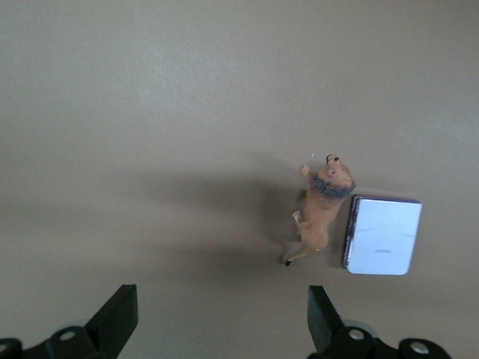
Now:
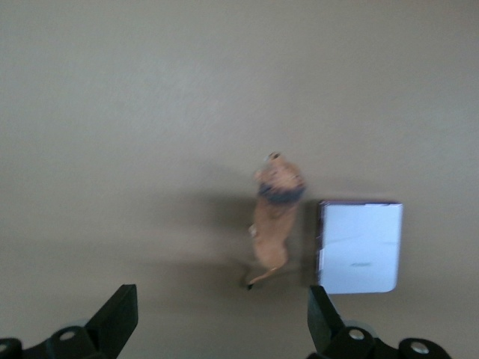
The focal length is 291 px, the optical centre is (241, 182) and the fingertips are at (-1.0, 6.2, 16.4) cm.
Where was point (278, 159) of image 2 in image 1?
[337, 162]
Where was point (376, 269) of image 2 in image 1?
[395, 256]
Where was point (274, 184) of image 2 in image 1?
[333, 181]
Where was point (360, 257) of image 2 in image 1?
[383, 245]
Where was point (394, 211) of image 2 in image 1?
[415, 209]
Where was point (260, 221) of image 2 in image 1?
[311, 209]
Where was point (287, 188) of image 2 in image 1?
[343, 186]
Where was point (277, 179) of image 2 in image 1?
[335, 177]
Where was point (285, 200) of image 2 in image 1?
[340, 195]
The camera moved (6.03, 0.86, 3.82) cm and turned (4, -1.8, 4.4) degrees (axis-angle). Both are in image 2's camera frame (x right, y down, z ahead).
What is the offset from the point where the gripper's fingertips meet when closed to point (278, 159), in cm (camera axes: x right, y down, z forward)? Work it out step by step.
Match in image 1: (337, 162)
Lens distortion: small
Corrected for the turn = (337, 162) rotated by (-4, 1.8, -4.4) degrees = (346, 175)
Disparity in x = 346 - 278 = 68 px
Pixels from centre = 346 - 241 = 105 px
Depth = (focal length * move right - pixels from centre * move ahead) / disparity = (291 * 6.03 - 105 * 3.82) / 68 = (1754.73 - 401.1) / 68 = 1353.63 / 68 = 19.9 cm
Right of the camera = (x - centre x) * depth / focal length = (278 - 241) * 19.9 / 291 = 2.5 cm
Down from the camera = (y - centre y) * depth / focal length = (159 - 182) * 19.9 / 291 = -1.6 cm
Offset = (right, down, depth) - fingertips = (2.5, -1.6, 19.9) - (-1.0, 6.2, 16.4) = (3.5, -7.8, 3.5) cm
Would closing now pinch that exact spot? no
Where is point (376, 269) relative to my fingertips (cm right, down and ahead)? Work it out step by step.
Match in image 1: (395, 256)
Lens distortion: small
Corrected for the turn = (395, 256) rotated by (-4, 1.8, -4.4) degrees = (416, 267)
Disparity in x = 416 - 376 = 40 px
Pixels from centre = 416 - 241 = 175 px
Depth = (focal length * move right - pixels from centre * move ahead) / disparity = (291 * 6.03 - 175 * 3.82) / 40 = (1754.73 - 668.5) / 40 = 1086.23 / 40 = 27.2 cm
Right of the camera = (x - centre x) * depth / focal length = (376 - 241) * 27.2 / 291 = 12.6 cm
Down from the camera = (y - centre y) * depth / focal length = (269 - 182) * 27.2 / 291 = 8.1 cm
Offset = (right, down, depth) - fingertips = (12.6, 8.1, 27.2) - (-1.0, 6.2, 16.4) = (13.6, 1.9, 10.8) cm
Would closing now pinch that exact spot? no
